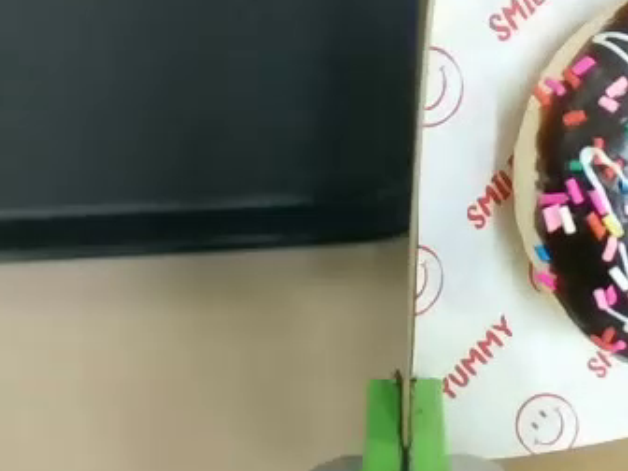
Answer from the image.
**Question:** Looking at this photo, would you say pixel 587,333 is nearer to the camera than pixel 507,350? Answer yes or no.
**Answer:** yes

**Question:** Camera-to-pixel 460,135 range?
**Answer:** 138 millimeters

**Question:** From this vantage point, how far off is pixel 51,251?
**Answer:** 234 millimeters

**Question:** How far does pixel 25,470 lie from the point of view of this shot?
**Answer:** 259 millimeters

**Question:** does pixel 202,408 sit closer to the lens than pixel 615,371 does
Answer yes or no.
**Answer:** no

